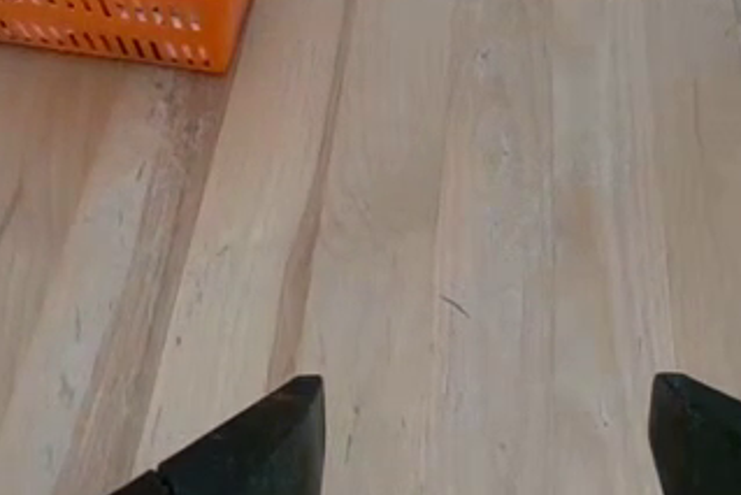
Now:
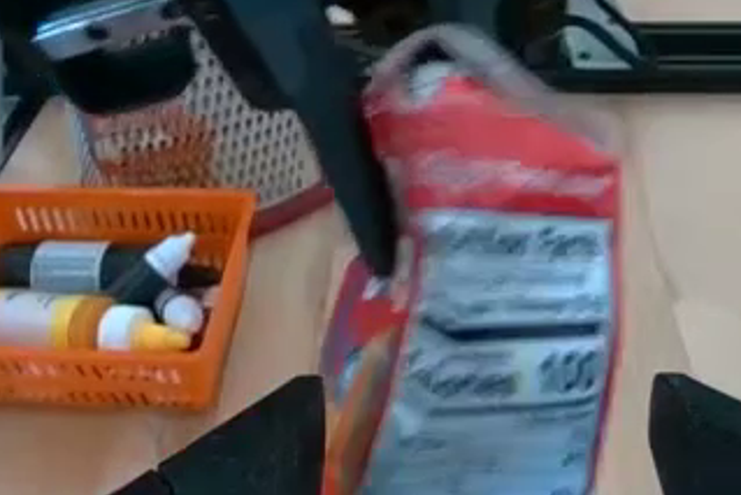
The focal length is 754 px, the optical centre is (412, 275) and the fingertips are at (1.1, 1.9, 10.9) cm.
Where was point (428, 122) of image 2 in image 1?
out of view
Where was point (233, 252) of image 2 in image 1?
out of view
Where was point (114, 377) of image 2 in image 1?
[122, 18]
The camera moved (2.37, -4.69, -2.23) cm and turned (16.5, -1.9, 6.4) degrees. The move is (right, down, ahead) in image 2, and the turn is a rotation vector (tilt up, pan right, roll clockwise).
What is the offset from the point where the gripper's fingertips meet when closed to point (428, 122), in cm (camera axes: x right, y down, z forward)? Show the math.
Same point in image 1: out of view, so can't triangulate
Estimated depth ≈ 9.7 cm
Right of the camera = (x − centre x) × depth ÷ focal length = (428 − 412) × 9.7 ÷ 754 = 0.2 cm
Down from the camera = (y − centre y) × depth ÷ focal length = (122 − 275) × 9.7 ÷ 754 = -2.0 cm
From the fingertips = (right, down, depth) − fingertips = (0.2, -2.0, 9.7) − (1.1, 1.9, 10.9) = (-0.9, -3.9, -1.2) cm
Between the fingers? no
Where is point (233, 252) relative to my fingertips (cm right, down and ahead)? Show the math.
Same point in image 1: out of view, so can't triangulate
Estimated depth ≈ 35.8 cm
Right of the camera = (x − centre x) × depth ÷ focal length = (233 − 412) × 35.8 ÷ 754 = -8.5 cm
Down from the camera = (y − centre y) × depth ÷ focal length = (252 − 275) × 35.8 ÷ 754 = -1.1 cm
From the fingertips = (right, down, depth) − fingertips = (-8.5, -1.1, 35.8) − (1.1, 1.9, 10.9) = (-9.6, -3.0, 24.9) cm
Between the fingers? no
